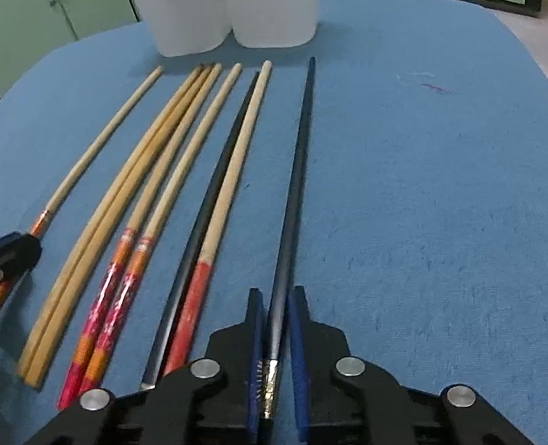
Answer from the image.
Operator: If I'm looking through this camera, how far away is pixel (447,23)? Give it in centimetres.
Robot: 24.4 centimetres
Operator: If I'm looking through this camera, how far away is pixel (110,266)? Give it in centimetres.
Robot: 14.5 centimetres
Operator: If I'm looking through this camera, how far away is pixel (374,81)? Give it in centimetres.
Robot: 20.2 centimetres
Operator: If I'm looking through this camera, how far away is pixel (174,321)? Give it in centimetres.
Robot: 12.7 centimetres
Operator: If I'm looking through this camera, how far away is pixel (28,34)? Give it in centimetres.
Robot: 108.7 centimetres
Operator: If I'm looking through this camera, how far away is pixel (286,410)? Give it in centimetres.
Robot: 10.4 centimetres
